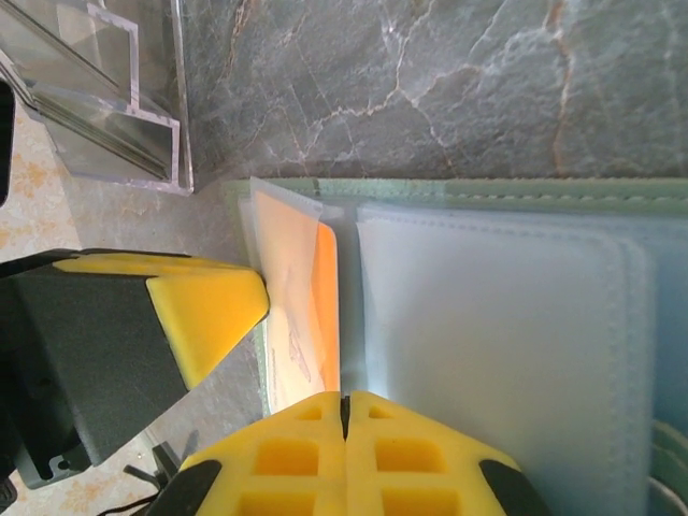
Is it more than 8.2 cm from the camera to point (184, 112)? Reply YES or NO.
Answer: YES
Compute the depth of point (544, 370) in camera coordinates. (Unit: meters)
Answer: 0.07 m
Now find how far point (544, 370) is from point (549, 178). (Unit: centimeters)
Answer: 3 cm
